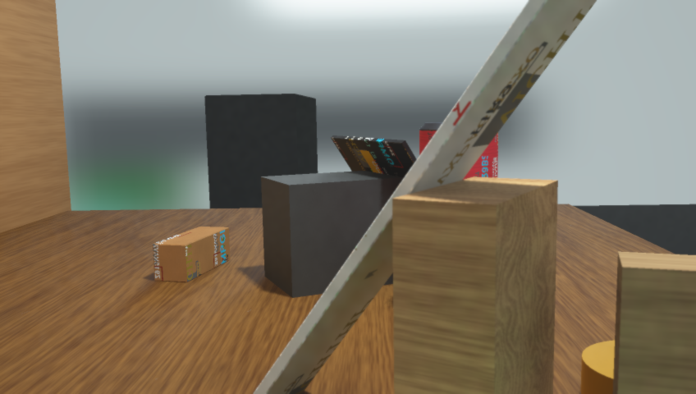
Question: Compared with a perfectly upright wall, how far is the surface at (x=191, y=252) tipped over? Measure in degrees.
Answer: 0

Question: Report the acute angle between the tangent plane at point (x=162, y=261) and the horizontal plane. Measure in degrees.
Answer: 90

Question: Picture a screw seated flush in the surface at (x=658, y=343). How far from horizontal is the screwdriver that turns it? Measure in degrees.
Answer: 0

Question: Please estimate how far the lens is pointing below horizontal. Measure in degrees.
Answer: 8

